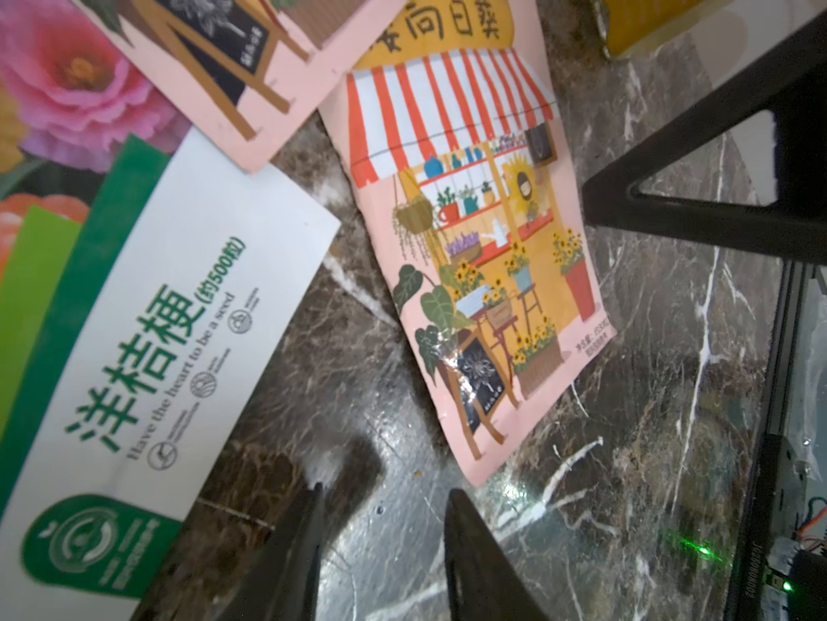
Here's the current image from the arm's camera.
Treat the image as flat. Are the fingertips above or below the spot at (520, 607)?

above

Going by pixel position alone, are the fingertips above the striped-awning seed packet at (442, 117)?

nope

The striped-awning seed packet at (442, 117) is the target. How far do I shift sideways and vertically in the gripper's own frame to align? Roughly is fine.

right: 1 in, then up: 4 in

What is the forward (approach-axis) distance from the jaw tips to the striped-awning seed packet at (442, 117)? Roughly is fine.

approx. 3 in

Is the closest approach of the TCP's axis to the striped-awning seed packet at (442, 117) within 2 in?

nope

